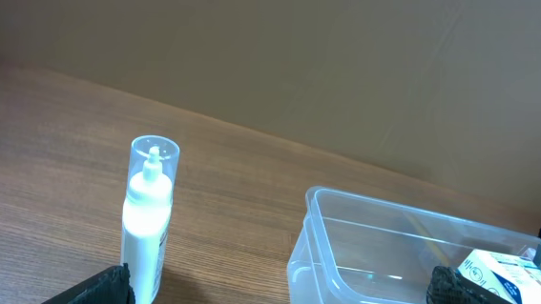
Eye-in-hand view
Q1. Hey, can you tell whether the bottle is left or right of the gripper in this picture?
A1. Left.

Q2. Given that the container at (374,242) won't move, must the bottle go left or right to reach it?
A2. Right.

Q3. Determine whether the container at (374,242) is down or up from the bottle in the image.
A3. Down.

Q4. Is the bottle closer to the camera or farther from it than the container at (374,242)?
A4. Closer.

